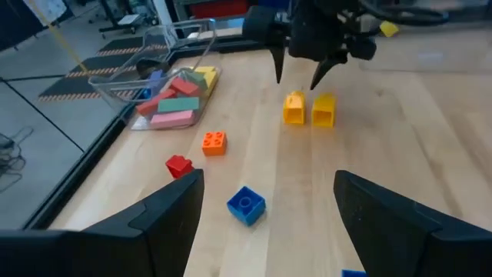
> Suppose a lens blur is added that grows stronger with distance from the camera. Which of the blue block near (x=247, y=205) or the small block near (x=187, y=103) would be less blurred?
the blue block
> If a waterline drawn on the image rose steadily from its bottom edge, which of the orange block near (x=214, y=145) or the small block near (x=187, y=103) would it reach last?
the small block
